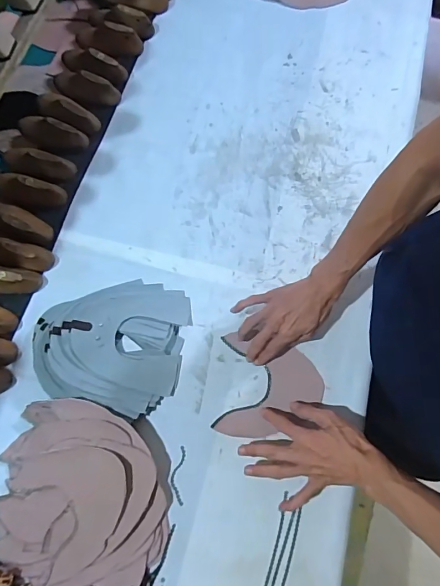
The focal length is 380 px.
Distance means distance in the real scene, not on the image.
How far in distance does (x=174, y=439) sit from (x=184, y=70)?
2.292 ft

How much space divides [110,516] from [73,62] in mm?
786

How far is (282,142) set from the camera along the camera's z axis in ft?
2.29

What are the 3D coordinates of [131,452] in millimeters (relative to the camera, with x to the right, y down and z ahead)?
(-117, 219, 610)

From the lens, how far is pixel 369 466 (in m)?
0.48

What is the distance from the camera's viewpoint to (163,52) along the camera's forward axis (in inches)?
30.60

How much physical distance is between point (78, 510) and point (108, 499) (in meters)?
0.04

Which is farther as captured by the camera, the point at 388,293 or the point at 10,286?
the point at 10,286

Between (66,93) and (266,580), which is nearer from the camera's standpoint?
(266,580)

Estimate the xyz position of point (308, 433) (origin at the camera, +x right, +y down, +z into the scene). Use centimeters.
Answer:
(12.9, 18.5, 54.3)

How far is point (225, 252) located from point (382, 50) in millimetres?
543

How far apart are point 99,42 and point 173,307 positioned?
0.56 m

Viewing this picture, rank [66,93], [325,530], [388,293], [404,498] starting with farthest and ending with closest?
1. [66,93]
2. [325,530]
3. [388,293]
4. [404,498]

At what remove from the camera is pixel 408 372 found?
0.44 metres

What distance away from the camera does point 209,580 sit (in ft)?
2.00

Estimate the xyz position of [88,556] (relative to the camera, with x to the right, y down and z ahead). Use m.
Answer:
(-0.166, 0.347, 0.605)

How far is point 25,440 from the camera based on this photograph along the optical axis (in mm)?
672

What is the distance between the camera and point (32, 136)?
2.439 feet

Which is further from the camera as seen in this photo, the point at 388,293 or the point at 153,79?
the point at 153,79

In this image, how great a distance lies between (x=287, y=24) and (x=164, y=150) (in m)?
0.39

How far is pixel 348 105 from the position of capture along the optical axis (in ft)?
2.28

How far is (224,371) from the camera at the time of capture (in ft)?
2.12

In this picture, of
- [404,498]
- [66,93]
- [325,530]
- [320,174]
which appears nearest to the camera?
[404,498]
